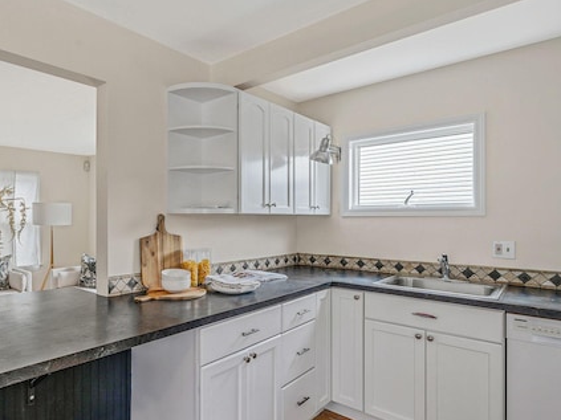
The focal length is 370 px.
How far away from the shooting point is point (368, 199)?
3.20 meters

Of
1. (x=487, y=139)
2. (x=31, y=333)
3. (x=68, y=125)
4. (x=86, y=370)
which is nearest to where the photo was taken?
(x=31, y=333)

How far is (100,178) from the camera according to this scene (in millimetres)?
1882

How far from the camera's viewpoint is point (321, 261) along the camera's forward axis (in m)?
3.32

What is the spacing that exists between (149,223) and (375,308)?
4.78 ft

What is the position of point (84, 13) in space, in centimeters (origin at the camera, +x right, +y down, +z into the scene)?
(-99, -99, 175)

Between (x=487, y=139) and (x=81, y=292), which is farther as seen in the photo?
(x=487, y=139)

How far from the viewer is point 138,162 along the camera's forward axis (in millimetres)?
2000

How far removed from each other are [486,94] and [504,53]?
10.1 inches

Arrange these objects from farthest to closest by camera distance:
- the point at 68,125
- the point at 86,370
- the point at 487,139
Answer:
the point at 68,125 > the point at 487,139 > the point at 86,370

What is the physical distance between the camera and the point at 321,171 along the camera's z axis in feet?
10.3

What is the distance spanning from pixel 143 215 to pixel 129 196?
0.14m

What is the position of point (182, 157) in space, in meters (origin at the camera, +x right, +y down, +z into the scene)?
(-0.62, -0.33, 2.26)

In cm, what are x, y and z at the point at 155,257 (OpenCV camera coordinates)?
(-73, 28, 205)

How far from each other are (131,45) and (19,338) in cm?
161

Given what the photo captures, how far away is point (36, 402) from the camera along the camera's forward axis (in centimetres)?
142

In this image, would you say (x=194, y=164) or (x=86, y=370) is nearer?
(x=86, y=370)

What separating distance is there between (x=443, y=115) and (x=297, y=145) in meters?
1.03

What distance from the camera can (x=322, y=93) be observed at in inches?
128

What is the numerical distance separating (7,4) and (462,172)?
2.86 meters

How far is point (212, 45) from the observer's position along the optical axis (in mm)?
2294

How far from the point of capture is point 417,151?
3.01 m

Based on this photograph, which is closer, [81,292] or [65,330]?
[65,330]
